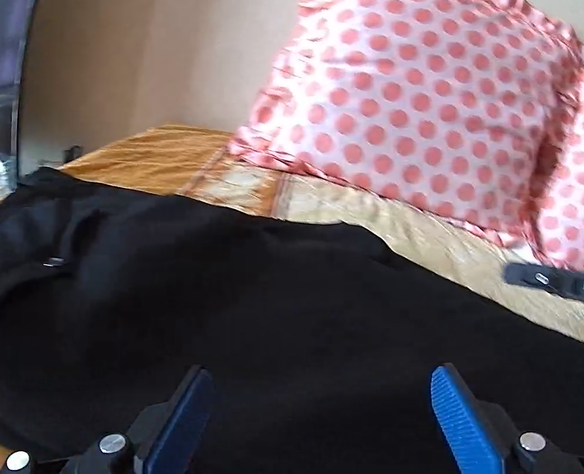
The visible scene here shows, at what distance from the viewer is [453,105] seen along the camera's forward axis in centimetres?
46.1

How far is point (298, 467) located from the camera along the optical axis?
0.126 m

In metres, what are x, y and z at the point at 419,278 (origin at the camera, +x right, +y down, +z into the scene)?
(0.106, 0.034, 0.287)

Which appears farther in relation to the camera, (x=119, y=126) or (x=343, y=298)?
(x=119, y=126)

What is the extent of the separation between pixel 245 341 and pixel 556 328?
35.9cm

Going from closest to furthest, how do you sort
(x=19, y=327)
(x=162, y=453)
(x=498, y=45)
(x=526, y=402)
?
(x=162, y=453) < (x=19, y=327) < (x=526, y=402) < (x=498, y=45)

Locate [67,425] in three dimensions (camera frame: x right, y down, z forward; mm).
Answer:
(-89, 68, 105)

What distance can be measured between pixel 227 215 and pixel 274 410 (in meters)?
0.163

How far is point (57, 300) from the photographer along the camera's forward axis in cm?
15.1

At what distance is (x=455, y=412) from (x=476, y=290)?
0.967 ft

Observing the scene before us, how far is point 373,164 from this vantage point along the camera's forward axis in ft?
1.595

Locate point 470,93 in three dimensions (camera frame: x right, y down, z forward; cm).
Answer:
(25.6, -22.1, 45.7)

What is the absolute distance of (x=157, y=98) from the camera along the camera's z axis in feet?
2.051

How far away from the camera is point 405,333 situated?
0.766ft

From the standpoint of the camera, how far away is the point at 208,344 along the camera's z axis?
18.0 cm

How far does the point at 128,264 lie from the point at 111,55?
61.9 centimetres

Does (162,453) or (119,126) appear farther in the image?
(119,126)

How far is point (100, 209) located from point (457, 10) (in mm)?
542

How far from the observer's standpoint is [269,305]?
0.720 feet

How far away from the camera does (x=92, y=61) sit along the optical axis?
59.6 centimetres

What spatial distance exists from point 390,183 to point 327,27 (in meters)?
0.261

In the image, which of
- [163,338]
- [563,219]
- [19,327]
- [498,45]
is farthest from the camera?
[563,219]

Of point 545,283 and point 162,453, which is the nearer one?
point 162,453
